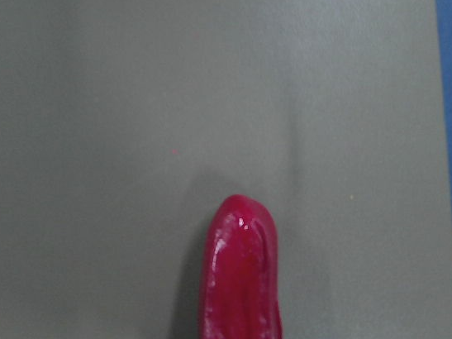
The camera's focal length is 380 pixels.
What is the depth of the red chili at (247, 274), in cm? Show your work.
Real size: about 2.9 cm
Endpoints: (202, 274), (277, 274)
Size in the image = 277 - 202 = 75 px
Distance from the camera = focal length * real size / size in the image = 380 * 2.9 / 75 = 14.7 cm
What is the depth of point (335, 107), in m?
0.175
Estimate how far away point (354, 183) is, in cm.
17.3
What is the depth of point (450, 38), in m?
0.181
